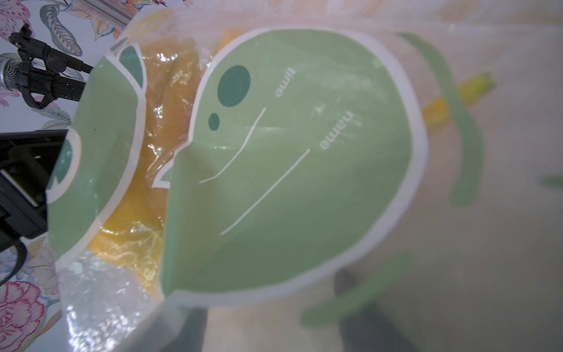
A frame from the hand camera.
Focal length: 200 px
The distance between the lens and point (314, 82) is 91 millimeters.
For point (174, 51) versus point (74, 94), closer to the camera is point (174, 51).
Point (232, 67) lies at a distance from point (74, 94) of about 453 millimeters.
distance from point (314, 82) to point (265, 106) is roughly 29 millimeters
Of point (135, 188) and point (350, 68), the camera is farther from point (135, 188).
The estimated distance from point (350, 68) to point (135, 188) is 150 millimeters.
The depth of point (232, 67) is 124 millimeters.
